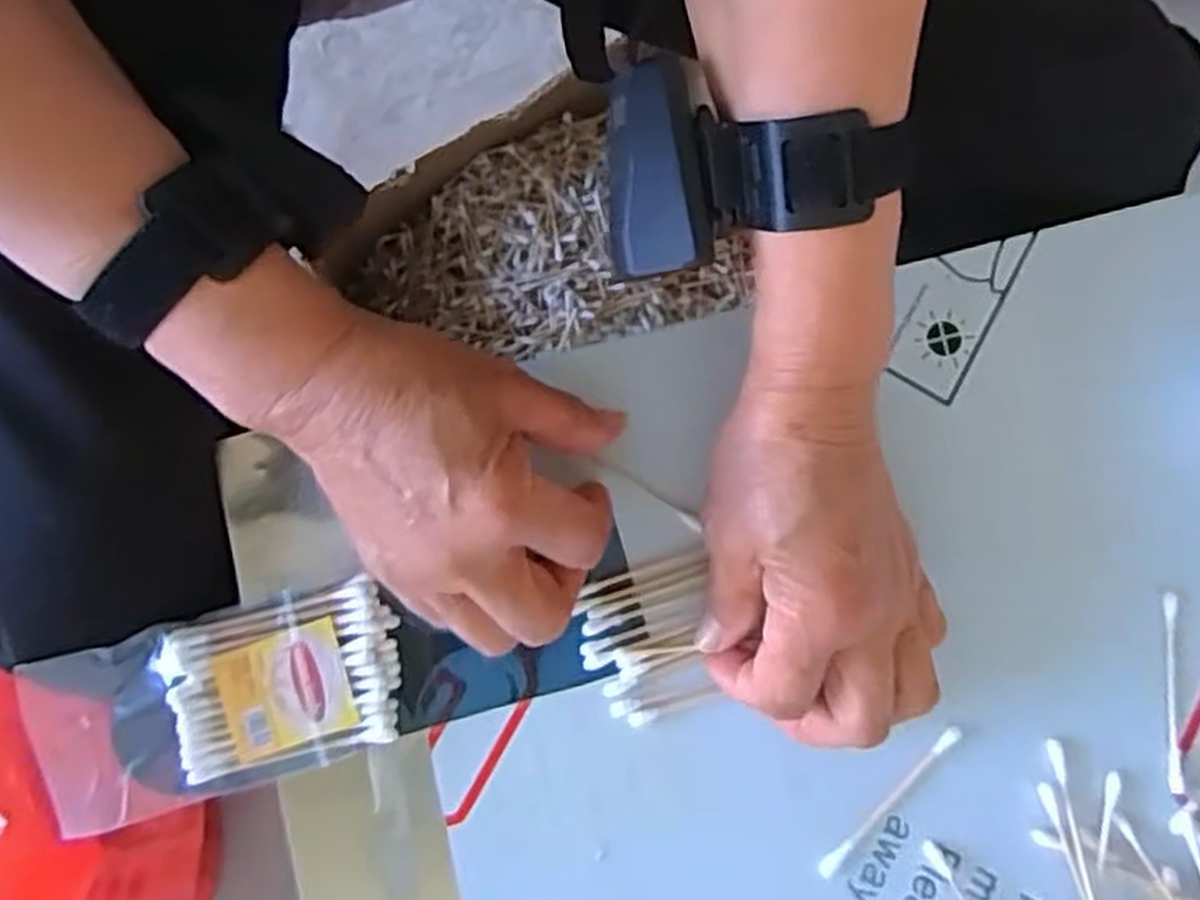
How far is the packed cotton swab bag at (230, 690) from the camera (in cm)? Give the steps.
Edges: (34, 759), (397, 655)
Real size ≈ 13.6 cm
Size in pixels = √((397 − 34)² + (759 − 655)²) = 378 px
Focal length ≈ 930 px
Depth = focal length × real size / size in pixels = 930 × 13.6 / 378 = 33.5 cm
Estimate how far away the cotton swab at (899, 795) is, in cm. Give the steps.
Edges: (962, 732), (823, 879)
Real size ≈ 7.7 cm
Size in pixels = √((962 − 823)² + (879 − 732)²) = 202 px
Depth = focal length × real size / size in pixels = 930 × 7.7 / 202 = 35.5 cm
